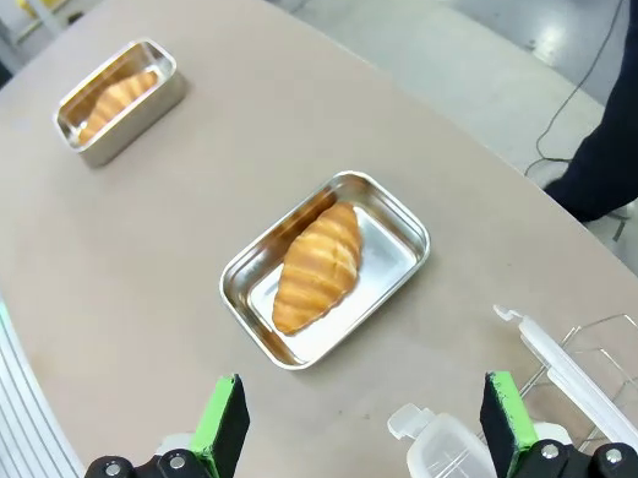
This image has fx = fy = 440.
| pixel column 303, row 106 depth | 545 millimetres |
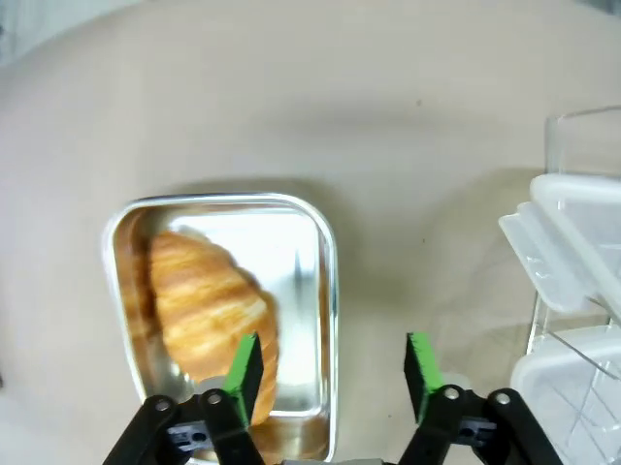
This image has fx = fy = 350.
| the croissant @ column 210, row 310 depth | 194 millimetres |
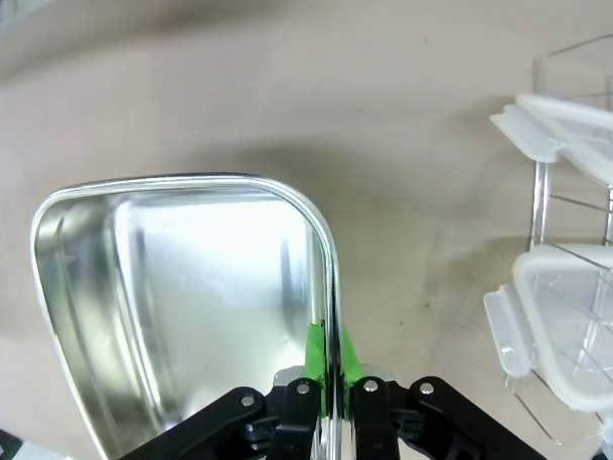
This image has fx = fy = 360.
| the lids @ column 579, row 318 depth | 273 millimetres |
